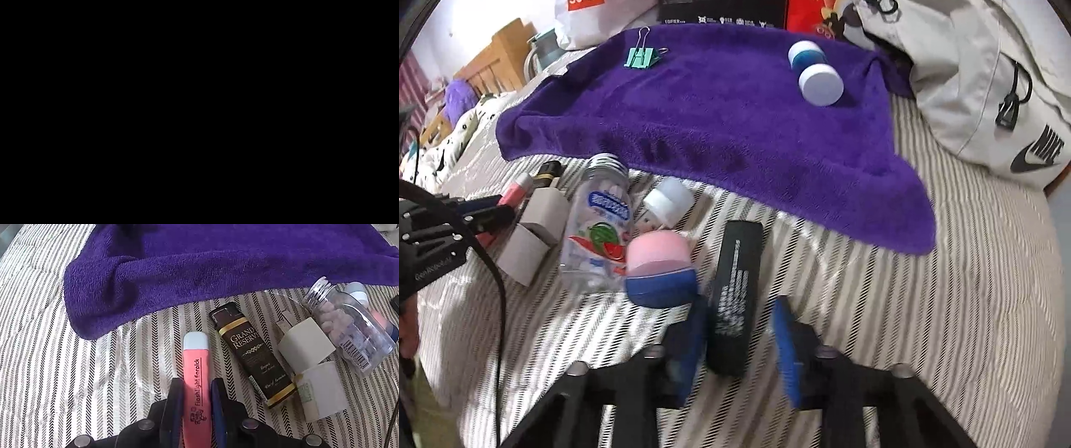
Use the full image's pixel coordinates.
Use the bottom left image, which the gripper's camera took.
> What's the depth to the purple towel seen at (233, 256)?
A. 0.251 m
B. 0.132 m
B
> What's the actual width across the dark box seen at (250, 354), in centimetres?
2.2 cm.
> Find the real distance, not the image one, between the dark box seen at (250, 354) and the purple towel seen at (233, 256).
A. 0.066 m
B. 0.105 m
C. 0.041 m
A
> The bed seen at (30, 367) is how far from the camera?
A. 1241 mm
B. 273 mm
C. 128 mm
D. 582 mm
C
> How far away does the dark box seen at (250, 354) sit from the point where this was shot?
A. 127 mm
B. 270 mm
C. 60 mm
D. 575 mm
A
